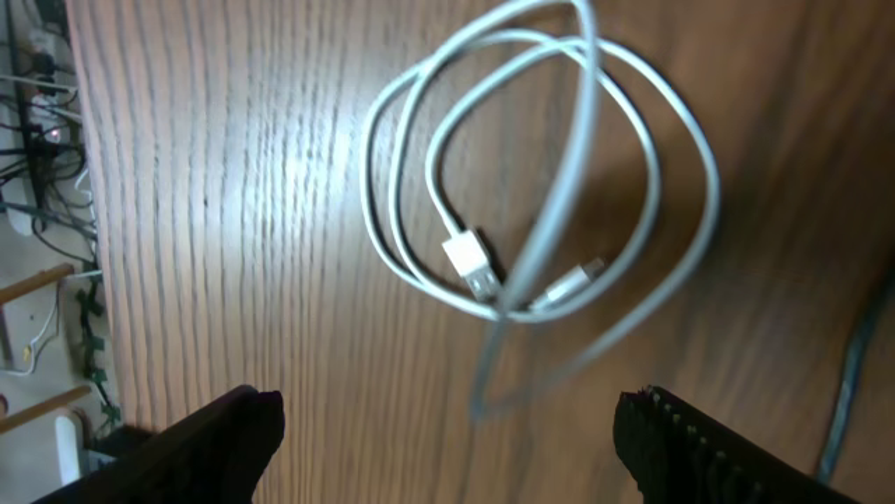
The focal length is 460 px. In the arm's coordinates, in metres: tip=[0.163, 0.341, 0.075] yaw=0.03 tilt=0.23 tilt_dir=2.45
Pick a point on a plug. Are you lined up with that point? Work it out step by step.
Plug: at (464, 249)
Where the gripper would land: (486, 274)
Error right in the picture ≈ -0.009 m
Error up in the picture ≈ 0.010 m
Picture right, in the arm's axes = (cos(yaw), sin(yaw)) = (cos(0.03), sin(0.03)) = (1.000, 0.030)
Picture up, in the arm's axes = (-sin(yaw), cos(yaw)) = (-0.030, 1.000)
Move = error right × picture right + error up × picture up = -0.009 × (1.000, 0.030) + 0.010 × (-0.030, 1.000) = (-0.009, 0.010) m
Goal = tip + move = (0.163, 0.341) + (-0.009, 0.010) = (0.154, 0.351) m
Distance to move = √((-0.009)² + 0.010²) = 0.013 m
Lined up (within 0.02 m)? 0.013 < 0.02, so yes
